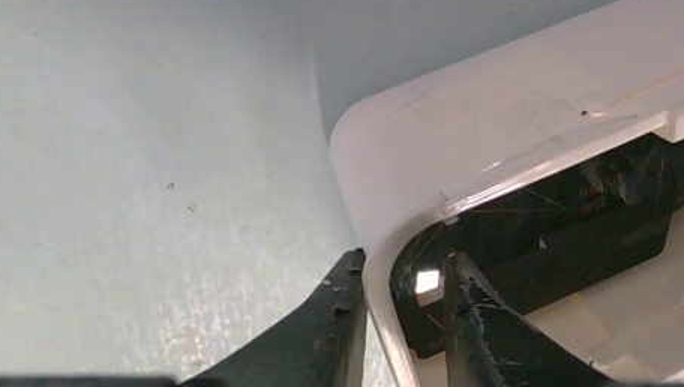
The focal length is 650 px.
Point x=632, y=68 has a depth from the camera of 14.1 centimeters.
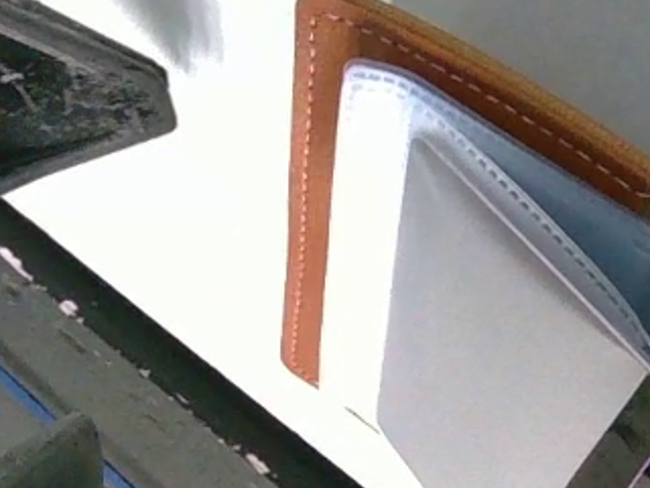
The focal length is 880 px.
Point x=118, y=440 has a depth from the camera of 27.8 centimeters.
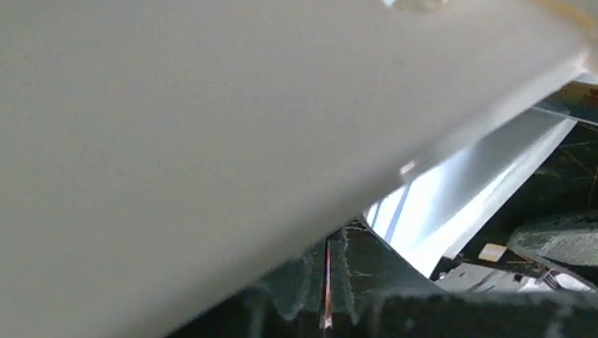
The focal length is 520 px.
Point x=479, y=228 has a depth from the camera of 19.9 centimeters.
